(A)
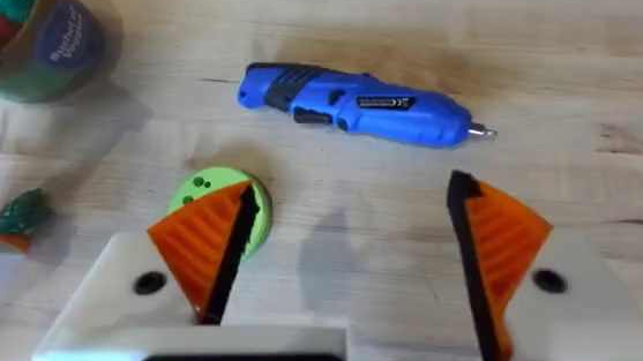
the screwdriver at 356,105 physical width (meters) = 0.052
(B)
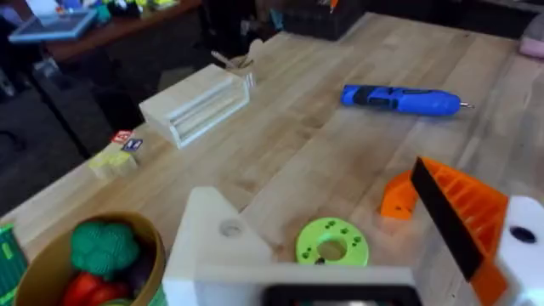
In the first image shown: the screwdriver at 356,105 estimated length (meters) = 0.224
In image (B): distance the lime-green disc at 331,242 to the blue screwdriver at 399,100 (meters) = 0.312
